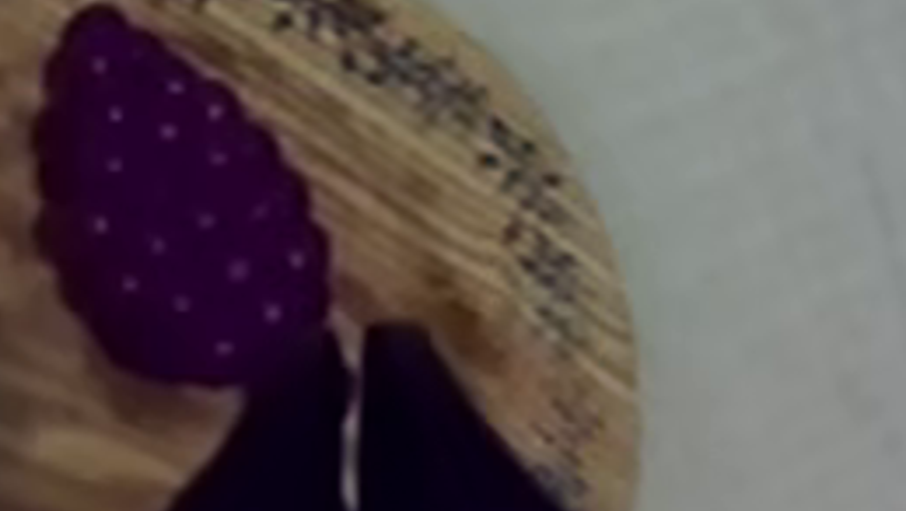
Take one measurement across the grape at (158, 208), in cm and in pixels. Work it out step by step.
Actual size ~ 7.4 cm
Opposite edges: (58, 279), (267, 133)
Size in the image = sqrt((267 - 58)**2 + (279 - 133)**2) = 255 px
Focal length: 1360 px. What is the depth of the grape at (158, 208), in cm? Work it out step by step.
Depth = focal length * actual size / size in the image = 1360 * 7.4 / 255 = 39.5 cm
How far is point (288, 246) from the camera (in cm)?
37.0
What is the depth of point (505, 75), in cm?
43.3
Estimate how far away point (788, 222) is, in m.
0.454
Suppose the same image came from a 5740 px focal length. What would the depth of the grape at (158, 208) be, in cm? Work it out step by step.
Depth = focal length * actual size / size in the image = 5740 * 7.4 / 255 = 166.6 cm
